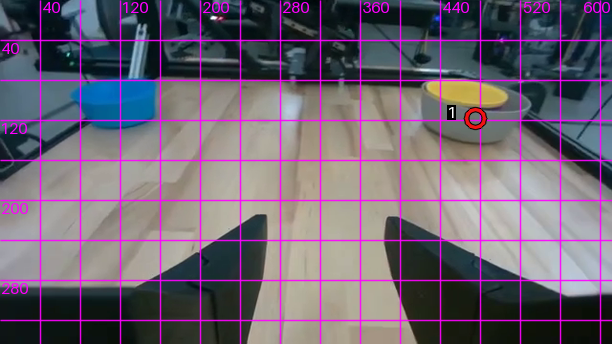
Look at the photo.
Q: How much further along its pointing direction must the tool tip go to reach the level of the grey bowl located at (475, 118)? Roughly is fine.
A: About 0.34 m, forward only.
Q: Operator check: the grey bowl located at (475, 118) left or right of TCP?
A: For the grey bowl located at (475, 118), it's right.
